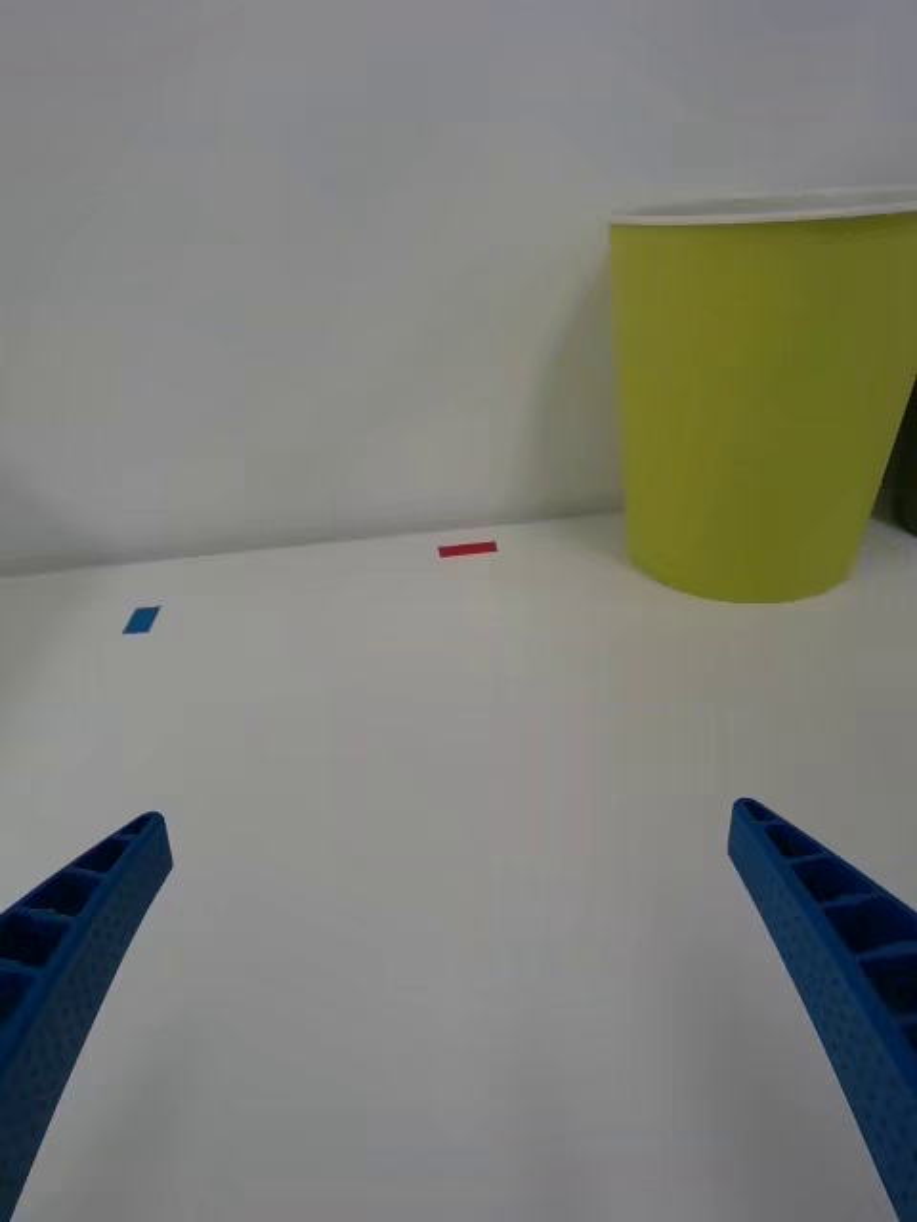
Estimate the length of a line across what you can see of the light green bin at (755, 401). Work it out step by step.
True span ≈ 27.8 cm
Edge pixels: (762, 203), (772, 602)
Span in pixels = √((772 - 762)² + (602 - 203)²) = 399 px
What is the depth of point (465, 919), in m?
0.300
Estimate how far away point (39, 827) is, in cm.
36.2
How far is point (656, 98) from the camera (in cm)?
49.4
